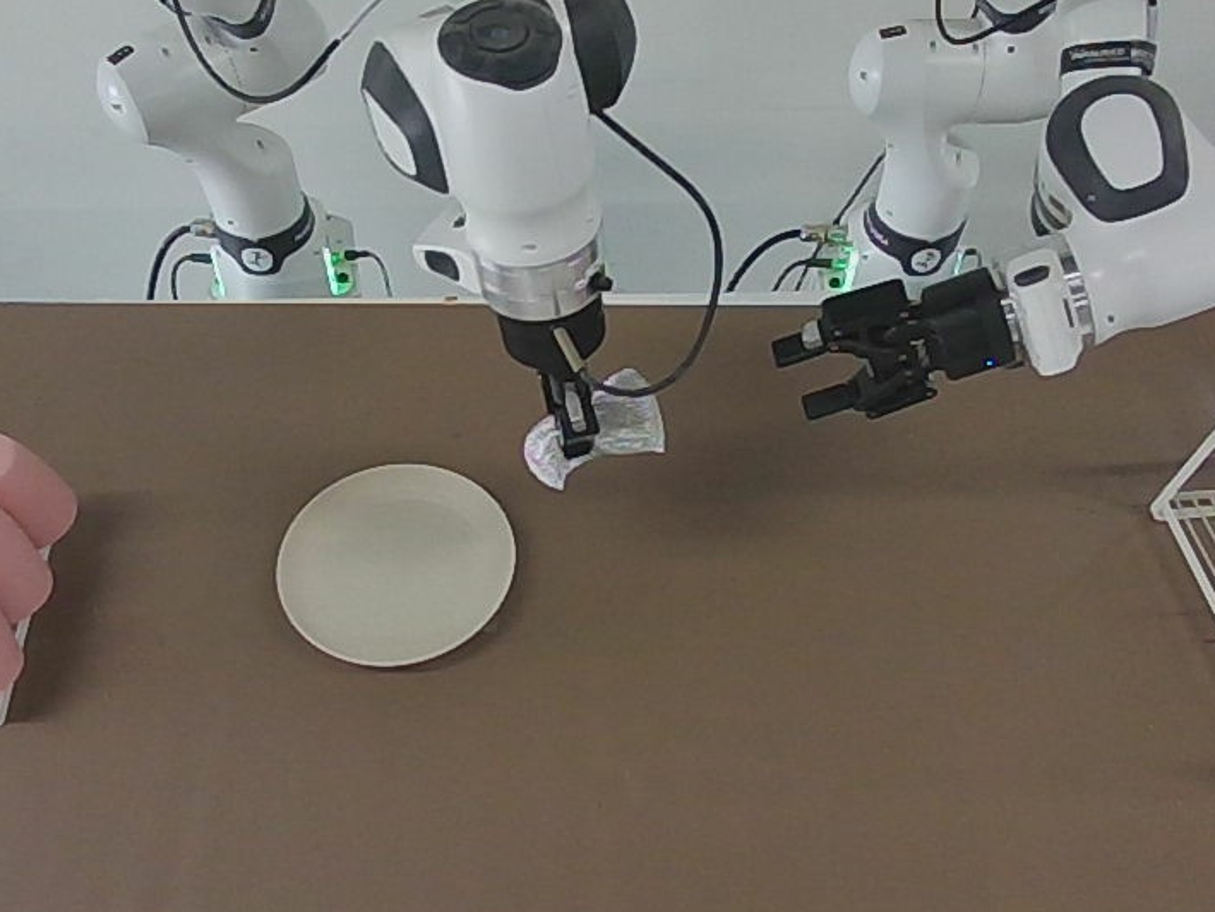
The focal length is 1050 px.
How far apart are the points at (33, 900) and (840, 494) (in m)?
0.820
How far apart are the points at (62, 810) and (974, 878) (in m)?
0.763
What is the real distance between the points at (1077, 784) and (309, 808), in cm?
65.9
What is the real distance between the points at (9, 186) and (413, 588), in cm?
132.2
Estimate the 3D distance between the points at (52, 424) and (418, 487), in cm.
41.1
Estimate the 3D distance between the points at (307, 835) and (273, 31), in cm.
79.5
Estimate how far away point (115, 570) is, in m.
1.023
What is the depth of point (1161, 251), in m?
0.702
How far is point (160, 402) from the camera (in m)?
1.148
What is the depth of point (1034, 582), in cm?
102.8
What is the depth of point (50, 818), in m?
0.883
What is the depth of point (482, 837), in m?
0.879
